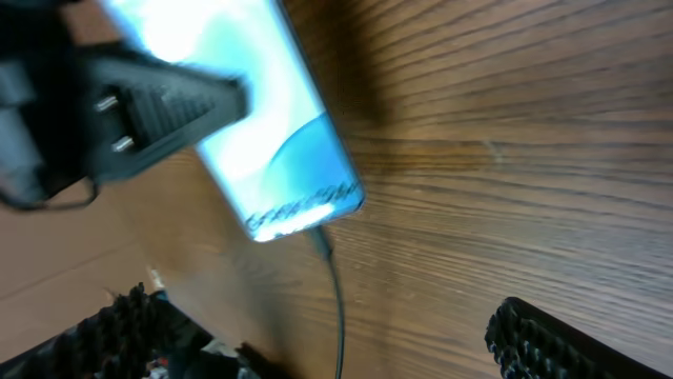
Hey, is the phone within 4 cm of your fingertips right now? no
